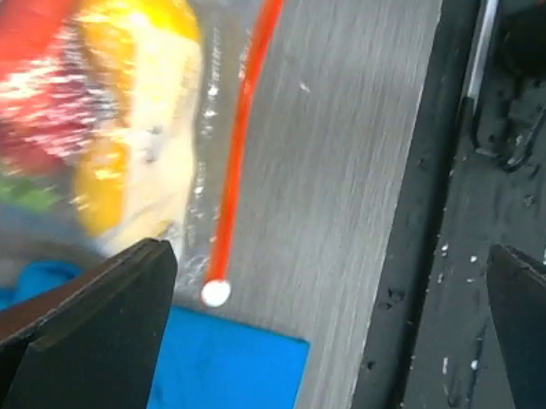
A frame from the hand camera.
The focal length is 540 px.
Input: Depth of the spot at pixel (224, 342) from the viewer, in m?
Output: It's roughly 0.376 m from the lens.
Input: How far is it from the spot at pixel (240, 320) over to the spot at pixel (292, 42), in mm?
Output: Best guess: 213 mm.
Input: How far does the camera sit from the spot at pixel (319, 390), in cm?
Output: About 40.9 cm.
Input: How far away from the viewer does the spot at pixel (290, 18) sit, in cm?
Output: 41.5 cm from the camera.
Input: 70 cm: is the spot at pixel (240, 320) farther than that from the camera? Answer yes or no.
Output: No.
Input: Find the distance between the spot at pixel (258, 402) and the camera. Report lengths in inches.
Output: 15.0 in, roughly.
